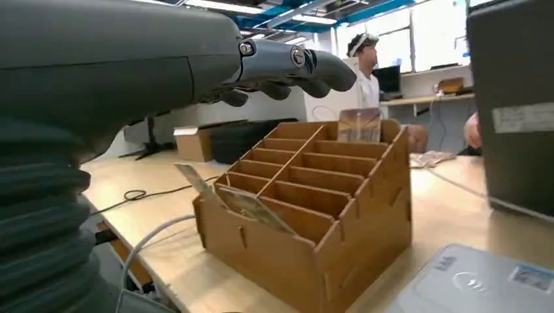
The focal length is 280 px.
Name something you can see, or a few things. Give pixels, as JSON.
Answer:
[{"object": "rack", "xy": [314, 196]}, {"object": "card", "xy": [242, 203]}]

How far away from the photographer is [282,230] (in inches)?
9.08

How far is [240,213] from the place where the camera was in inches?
11.11
